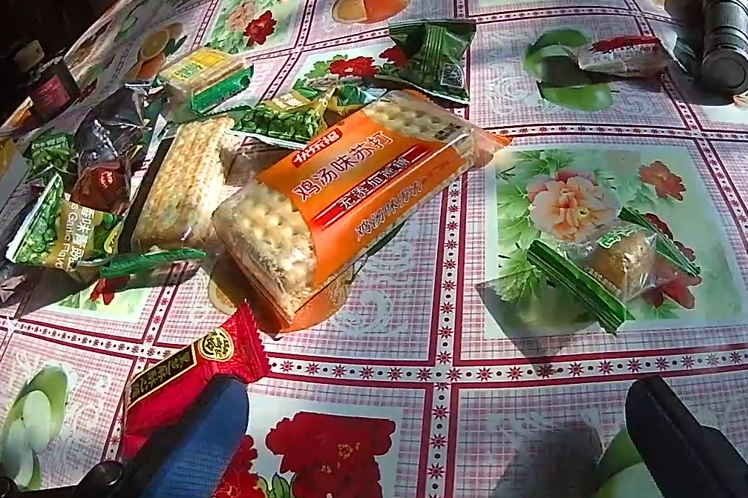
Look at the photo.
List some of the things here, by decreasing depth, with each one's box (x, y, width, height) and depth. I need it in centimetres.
1. green clear snack packet: [157, 47, 97, 76]; 26.1 cm
2. green snack packet: [375, 19, 101, 86]; 23.1 cm
3. red white snack packet: [572, 35, 100, 42]; 22.9 cm
4. green clear snack packet: [229, 88, 105, 59]; 20.0 cm
5. green snack packet: [5, 173, 117, 105]; 17.1 cm
6. orange cracker package: [213, 91, 295, 231]; 16.5 cm
7. green clear snack packet: [525, 208, 176, 125]; 13.1 cm
8. red snack packet: [121, 303, 150, 157]; 12.5 cm

